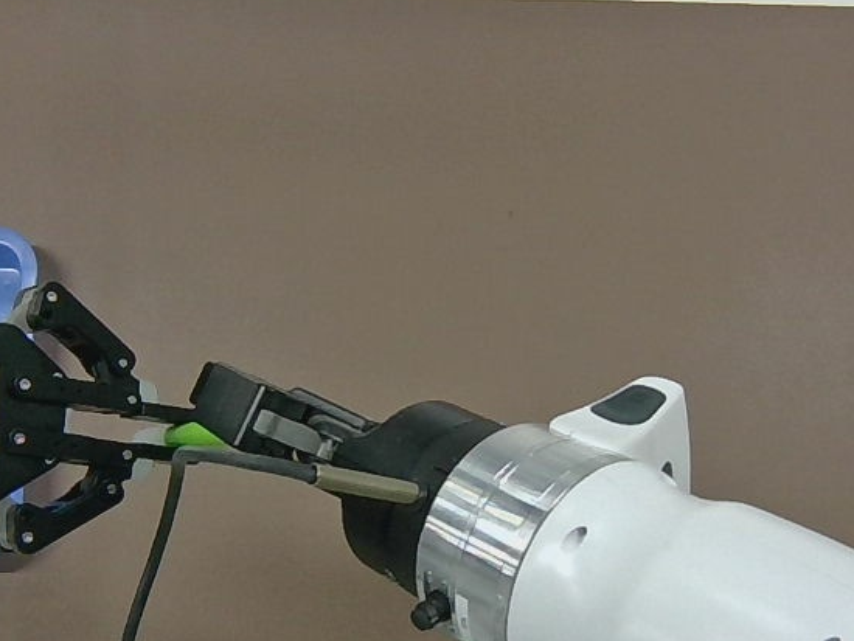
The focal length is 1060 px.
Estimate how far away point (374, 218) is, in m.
0.90
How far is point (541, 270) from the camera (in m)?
0.90
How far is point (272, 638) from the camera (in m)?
0.85
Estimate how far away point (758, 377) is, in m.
0.89
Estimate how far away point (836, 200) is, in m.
0.92
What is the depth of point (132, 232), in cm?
89.8
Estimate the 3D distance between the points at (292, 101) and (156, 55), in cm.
12.6
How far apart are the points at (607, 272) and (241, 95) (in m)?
0.35
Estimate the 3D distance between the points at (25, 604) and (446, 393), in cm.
37.6
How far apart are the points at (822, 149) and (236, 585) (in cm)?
61.8
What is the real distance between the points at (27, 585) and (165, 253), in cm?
29.3
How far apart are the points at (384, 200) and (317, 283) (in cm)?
9.1
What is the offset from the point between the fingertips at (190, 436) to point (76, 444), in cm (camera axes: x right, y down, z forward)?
-3.5, 0.2, -6.7
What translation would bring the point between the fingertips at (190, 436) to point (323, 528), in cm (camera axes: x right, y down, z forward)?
2.6, 8.1, 27.6
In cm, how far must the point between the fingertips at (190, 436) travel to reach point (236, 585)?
30.1
